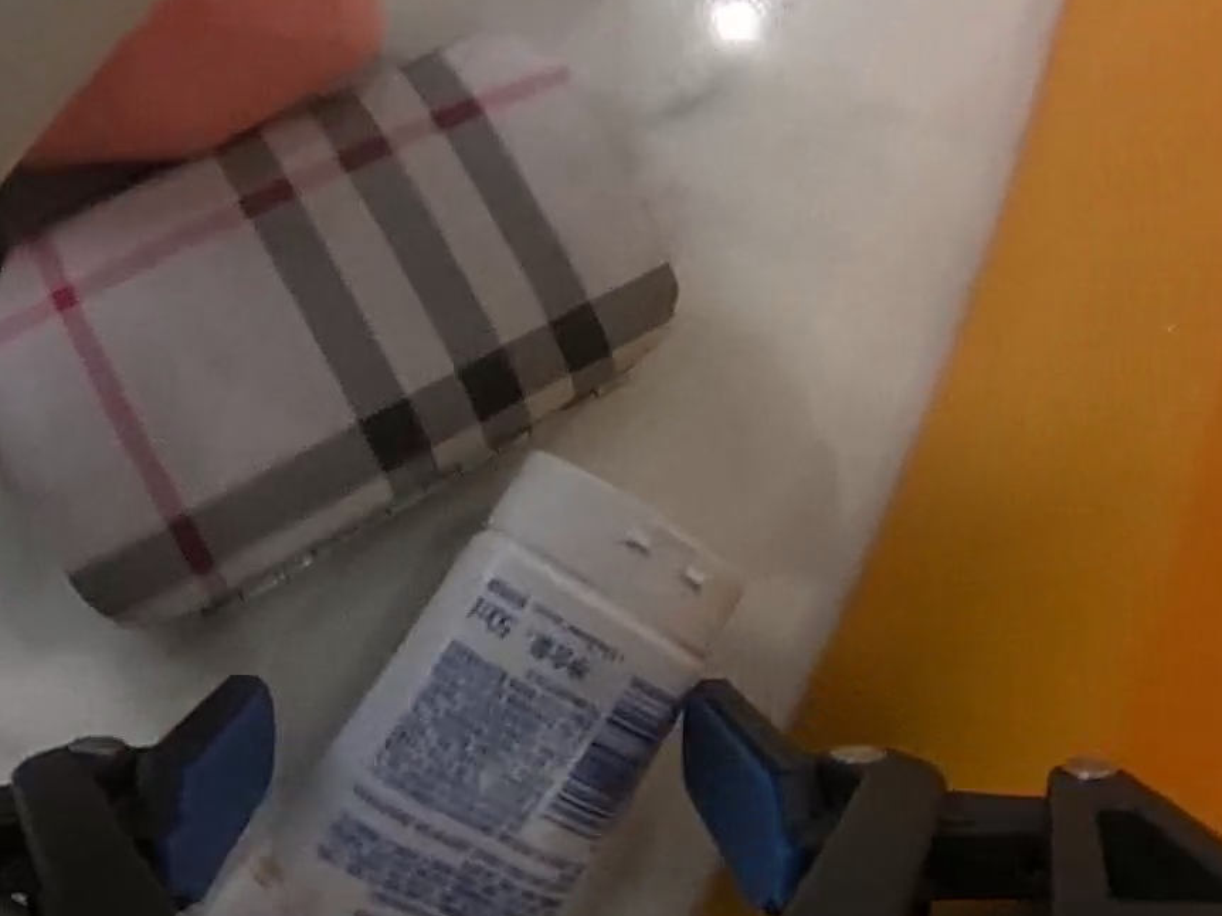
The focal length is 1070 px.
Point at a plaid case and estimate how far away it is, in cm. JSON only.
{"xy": [328, 331], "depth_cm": 14.9}
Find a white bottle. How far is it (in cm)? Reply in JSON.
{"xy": [499, 742], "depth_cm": 14.4}
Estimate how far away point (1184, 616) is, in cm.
10.8
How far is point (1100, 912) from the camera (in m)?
0.060
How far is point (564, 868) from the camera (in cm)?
14.8
